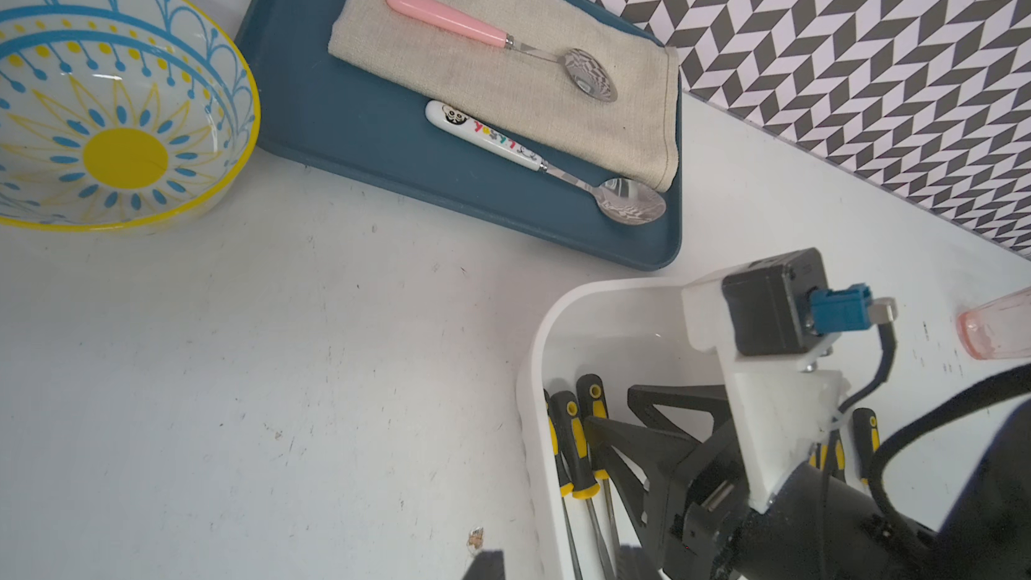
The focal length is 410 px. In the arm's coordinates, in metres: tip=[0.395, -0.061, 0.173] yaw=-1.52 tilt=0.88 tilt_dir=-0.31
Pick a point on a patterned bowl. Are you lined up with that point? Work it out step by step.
Patterned bowl: at (87, 94)
Going straight down, the gripper lands at: (421, 504)
Gap right in the picture ≈ -0.192 m
Gap up in the picture ≈ 0.197 m
Picture right, in the arm's axes = (cos(yaw), sin(yaw)) = (cos(-1.52), sin(-1.52)) = (0.051, -0.999)
Picture up, in the arm's axes = (-sin(yaw), cos(yaw)) = (0.999, 0.051)
Move = gap right × picture right + gap up × picture up = -0.192 × (0.051, -0.999) + 0.197 × (0.999, 0.051) = (0.187, 0.202) m
New position = tip + move = (0.395, -0.061) + (0.187, 0.202) = (0.582, 0.141) m
Length of the move = √(0.187² + 0.202²) = 0.275 m
Lined up (within 0.02 m)? 0.275 ≥ 0.02, so no
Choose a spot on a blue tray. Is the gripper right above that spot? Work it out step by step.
Blue tray: at (347, 122)
Going straight down, the gripper lands at: (421, 504)
Gap right in the picture ≈ -0.068 m
Gap up in the picture ≈ 0.226 m
Picture right, in the arm's axes = (cos(yaw), sin(yaw)) = (cos(-1.52), sin(-1.52)) = (0.051, -0.999)
Picture up, in the arm's axes = (-sin(yaw), cos(yaw)) = (0.999, 0.051)
Move = gap right × picture right + gap up × picture up = -0.068 × (0.051, -0.999) + 0.226 × (0.999, 0.051) = (0.222, 0.079) m
New position = tip + move = (0.395, -0.061) + (0.222, 0.079) = (0.617, 0.018) m
Length of the move = √(0.222² + 0.079²) = 0.236 m
Lined up (within 0.02 m)? 0.236 ≥ 0.02, so no
